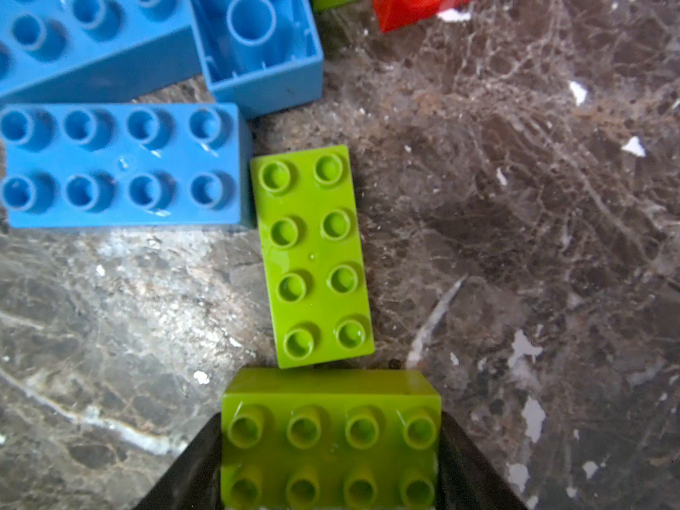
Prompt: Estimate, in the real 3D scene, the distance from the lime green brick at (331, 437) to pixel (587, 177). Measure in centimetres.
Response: 12.2

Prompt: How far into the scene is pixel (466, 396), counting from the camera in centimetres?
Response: 10.5

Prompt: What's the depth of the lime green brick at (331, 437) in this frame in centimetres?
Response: 7.6

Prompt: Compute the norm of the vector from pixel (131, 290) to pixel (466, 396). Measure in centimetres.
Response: 12.4

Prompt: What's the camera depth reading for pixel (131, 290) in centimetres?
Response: 9.5

